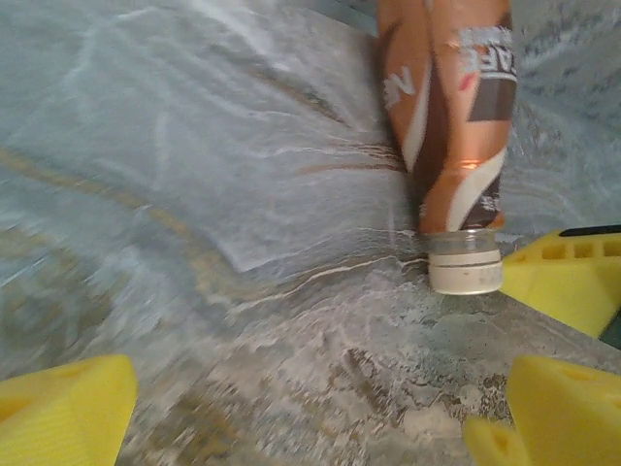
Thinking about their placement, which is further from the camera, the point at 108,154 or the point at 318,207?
the point at 318,207

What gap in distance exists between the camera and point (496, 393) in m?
0.201

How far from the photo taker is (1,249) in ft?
0.329

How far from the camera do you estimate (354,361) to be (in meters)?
0.155

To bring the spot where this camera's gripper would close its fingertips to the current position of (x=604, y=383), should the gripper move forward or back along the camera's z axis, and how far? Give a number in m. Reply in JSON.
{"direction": "back", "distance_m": 0.021}

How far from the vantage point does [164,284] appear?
121 millimetres

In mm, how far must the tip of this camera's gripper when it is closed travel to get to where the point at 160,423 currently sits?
56

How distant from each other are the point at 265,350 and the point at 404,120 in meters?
0.121

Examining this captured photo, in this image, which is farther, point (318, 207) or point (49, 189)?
point (318, 207)

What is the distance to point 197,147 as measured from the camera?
0.448ft

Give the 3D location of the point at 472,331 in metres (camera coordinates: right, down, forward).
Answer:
(0.083, 0.052, 0.200)

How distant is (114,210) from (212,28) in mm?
83

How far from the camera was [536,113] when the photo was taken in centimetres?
29.6

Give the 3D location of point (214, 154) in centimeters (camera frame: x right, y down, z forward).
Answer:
(-3.7, -2.9, 14.0)

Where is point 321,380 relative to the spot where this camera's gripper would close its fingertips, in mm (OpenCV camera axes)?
(1, 21, 53)

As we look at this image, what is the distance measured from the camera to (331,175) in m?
0.168

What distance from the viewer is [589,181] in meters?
0.326

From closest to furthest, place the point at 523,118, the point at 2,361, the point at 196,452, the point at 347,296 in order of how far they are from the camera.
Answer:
1. the point at 2,361
2. the point at 196,452
3. the point at 347,296
4. the point at 523,118

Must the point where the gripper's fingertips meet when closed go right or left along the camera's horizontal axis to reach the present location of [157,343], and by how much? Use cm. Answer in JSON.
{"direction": "left", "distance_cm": 5.0}

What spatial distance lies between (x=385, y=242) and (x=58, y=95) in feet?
0.446

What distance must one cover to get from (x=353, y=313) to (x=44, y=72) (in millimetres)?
136

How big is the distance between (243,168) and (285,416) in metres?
0.092

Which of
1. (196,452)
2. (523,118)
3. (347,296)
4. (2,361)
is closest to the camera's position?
(2,361)

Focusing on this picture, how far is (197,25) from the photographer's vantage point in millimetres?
146

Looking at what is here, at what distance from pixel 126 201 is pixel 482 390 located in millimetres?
188

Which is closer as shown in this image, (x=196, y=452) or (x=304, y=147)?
(x=196, y=452)

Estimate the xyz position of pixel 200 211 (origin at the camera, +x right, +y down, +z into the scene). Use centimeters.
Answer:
(-4.0, -0.8, 13.3)
